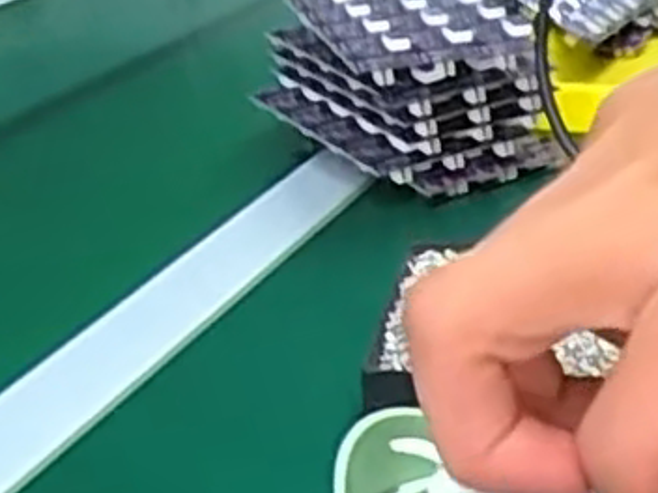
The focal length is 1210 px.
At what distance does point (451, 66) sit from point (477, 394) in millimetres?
288

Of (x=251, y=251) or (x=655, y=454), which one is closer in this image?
(x=655, y=454)

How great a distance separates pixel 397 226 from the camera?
500 mm

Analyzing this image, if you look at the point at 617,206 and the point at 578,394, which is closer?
the point at 617,206

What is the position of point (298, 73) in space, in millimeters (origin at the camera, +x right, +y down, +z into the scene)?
(-14, -82, 581)

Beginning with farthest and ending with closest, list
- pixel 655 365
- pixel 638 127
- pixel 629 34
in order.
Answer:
pixel 629 34 → pixel 638 127 → pixel 655 365

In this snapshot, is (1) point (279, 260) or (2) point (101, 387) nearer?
(2) point (101, 387)

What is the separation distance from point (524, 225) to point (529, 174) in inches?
12.45

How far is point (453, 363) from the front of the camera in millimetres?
209

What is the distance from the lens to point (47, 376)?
1.334 ft

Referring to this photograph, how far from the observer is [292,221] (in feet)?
1.689

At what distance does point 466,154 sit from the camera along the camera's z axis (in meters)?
0.514

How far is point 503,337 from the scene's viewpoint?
0.208 metres

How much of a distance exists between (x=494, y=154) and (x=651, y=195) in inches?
12.38

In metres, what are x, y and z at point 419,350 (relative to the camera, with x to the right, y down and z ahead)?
(0.016, 0.018, 0.209)

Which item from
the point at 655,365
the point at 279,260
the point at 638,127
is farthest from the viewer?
the point at 279,260

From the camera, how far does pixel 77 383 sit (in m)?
0.404

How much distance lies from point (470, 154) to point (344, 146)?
5.7 centimetres

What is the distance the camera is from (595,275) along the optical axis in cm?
20.5

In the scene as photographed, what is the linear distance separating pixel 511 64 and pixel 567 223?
29.1cm

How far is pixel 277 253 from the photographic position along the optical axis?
0.489 meters

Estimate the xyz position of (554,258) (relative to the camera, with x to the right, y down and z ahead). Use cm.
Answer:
(3.9, 0.2, 20.6)

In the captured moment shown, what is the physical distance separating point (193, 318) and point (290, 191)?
0.352 ft
